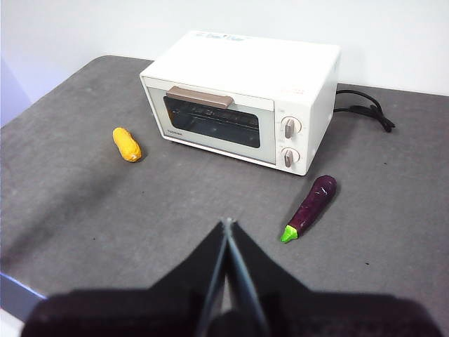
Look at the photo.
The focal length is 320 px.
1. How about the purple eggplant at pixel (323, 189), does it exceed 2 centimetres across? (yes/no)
yes
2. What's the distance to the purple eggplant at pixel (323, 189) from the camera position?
59.6 centimetres
